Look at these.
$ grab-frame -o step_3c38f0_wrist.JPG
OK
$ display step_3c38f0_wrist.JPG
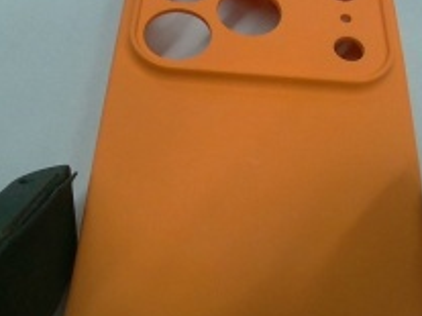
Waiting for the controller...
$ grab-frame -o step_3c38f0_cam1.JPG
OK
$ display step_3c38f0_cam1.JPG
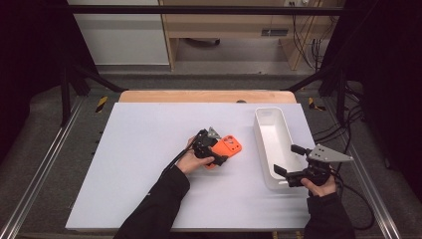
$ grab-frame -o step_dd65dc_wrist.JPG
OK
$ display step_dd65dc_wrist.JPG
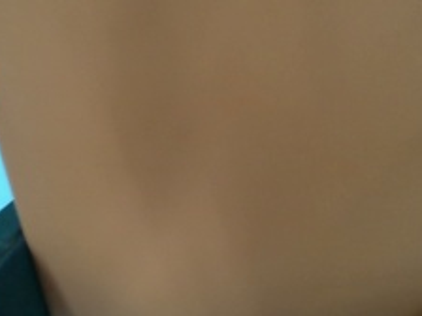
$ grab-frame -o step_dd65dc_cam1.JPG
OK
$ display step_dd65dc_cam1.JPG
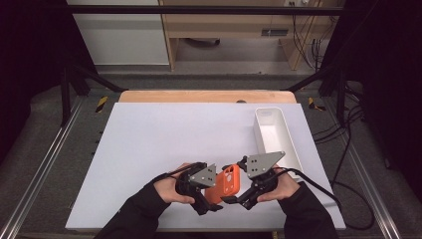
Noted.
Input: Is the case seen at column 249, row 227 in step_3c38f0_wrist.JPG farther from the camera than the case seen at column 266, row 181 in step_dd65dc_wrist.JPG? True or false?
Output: True
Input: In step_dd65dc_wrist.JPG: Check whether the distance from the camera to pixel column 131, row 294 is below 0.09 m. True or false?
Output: True
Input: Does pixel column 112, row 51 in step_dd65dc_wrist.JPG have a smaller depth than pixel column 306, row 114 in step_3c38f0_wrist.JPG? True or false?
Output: True
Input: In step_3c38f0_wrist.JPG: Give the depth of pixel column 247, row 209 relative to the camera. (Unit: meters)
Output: 0.086
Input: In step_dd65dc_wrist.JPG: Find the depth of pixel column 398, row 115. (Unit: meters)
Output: 0.052
